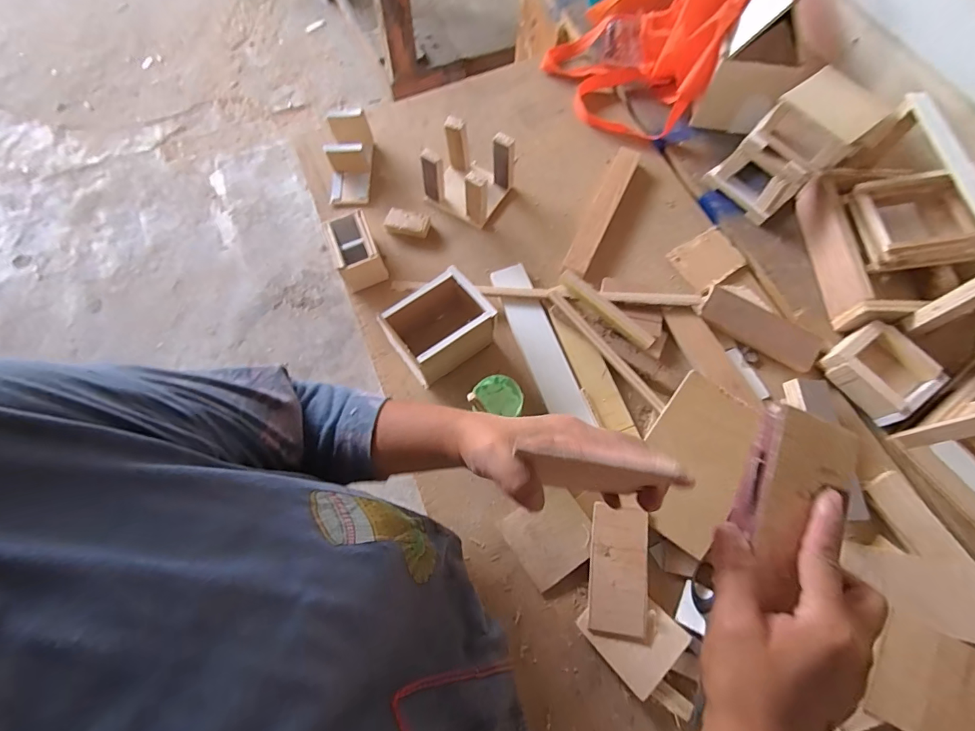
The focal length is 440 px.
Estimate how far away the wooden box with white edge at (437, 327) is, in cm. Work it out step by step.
Edge pixels: (400, 358), (486, 298)
Actual span ≈ 12.8 cm
Span in pixels = sqrt((486 - 400)^2 + (358 - 298)^2) = 105 px
Depth = focal length * actual span / span in pixels = 440 * 12.8 / 105 = 53.6 cm
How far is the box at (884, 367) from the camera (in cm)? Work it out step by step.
Edge pixels: (845, 336), (922, 406)
Actual span ≈ 12.5 cm
Span in pixels = sqrt((922 - 845)^2 + (406 - 336)^2) = 104 px
Depth = focal length * actual span / span in pixels = 440 * 12.5 / 104 = 52.9 cm
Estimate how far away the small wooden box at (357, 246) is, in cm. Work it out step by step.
Edge pixels: (338, 216), (370, 287)
Actual span ≈ 10.7 cm
Span in pixels = sqrt((370 - 338)^2 + (287 - 216)^2) = 78 px
Depth = focal length * actual span / span in pixels = 440 * 10.7 / 78 = 60.4 cm
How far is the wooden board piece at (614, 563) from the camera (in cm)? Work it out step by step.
Edge pixels: (629, 503), (628, 639)
Actual span ≈ 14.4 cm
Span in pixels = sqrt((629 - 628)^2 + (639 - 503)^2) = 136 px
Depth = focal length * actual span / span in pixels = 440 * 14.4 / 136 = 46.6 cm
